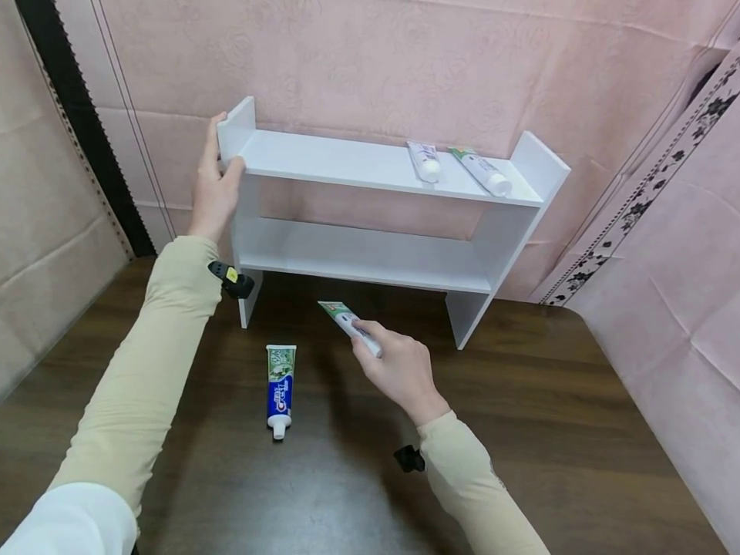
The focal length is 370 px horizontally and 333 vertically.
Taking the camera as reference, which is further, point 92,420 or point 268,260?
point 268,260

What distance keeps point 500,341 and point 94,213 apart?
32.85 inches

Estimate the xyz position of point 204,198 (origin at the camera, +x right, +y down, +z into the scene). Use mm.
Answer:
(-185, -98, 397)

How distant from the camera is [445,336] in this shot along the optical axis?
0.732 meters

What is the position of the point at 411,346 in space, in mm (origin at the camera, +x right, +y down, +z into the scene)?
(48, 88, 426)

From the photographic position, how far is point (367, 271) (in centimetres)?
58.0

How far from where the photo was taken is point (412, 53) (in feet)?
1.646

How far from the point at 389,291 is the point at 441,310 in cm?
12.7

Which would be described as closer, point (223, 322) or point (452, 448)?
point (452, 448)

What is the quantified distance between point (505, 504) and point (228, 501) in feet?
1.052

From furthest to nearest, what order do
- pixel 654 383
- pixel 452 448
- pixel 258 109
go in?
pixel 654 383 → pixel 258 109 → pixel 452 448

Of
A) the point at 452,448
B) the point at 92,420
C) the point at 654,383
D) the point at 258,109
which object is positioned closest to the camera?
the point at 92,420

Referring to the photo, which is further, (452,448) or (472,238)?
(472,238)

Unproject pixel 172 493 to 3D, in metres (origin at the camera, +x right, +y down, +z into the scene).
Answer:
(-0.244, 0.297, 0.437)

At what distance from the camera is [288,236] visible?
1.991 feet

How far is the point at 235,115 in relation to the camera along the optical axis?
1.434 ft

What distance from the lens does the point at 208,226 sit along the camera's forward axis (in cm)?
39.3

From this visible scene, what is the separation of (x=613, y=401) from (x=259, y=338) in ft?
2.094

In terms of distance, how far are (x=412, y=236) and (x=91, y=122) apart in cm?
57.0

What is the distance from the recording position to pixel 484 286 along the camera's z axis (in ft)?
1.994

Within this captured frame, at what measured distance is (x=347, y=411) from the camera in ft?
1.875

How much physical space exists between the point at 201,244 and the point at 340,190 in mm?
335

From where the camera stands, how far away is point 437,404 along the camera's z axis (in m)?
0.412
